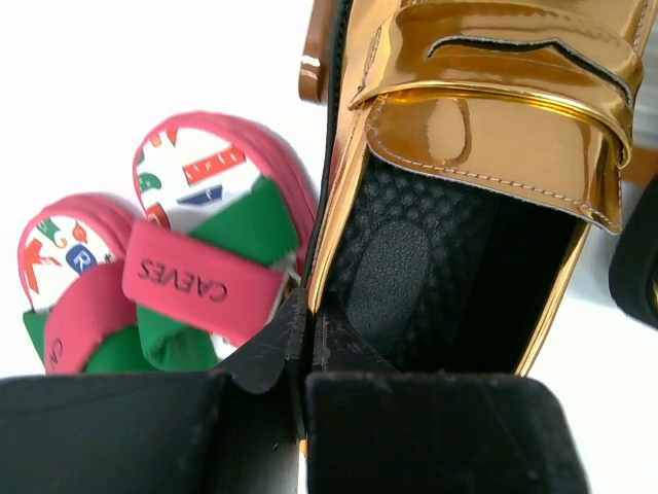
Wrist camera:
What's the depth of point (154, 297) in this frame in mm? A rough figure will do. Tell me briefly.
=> In this image, the depth of point (154, 297) is roughly 207 mm.
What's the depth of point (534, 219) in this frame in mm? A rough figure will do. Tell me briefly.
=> In this image, the depth of point (534, 219) is roughly 145 mm.
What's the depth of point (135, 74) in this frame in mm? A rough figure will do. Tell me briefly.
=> In this image, the depth of point (135, 74) is roughly 269 mm.
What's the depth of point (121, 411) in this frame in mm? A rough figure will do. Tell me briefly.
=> In this image, the depth of point (121, 411) is roughly 32 mm.
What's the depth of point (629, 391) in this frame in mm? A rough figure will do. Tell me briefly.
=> In this image, the depth of point (629, 391) is roughly 274 mm.
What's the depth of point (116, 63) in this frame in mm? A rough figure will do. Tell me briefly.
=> In this image, the depth of point (116, 63) is roughly 269 mm.
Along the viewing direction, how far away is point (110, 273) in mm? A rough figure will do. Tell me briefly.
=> The z-distance from the camera to point (110, 273) is 254 mm.
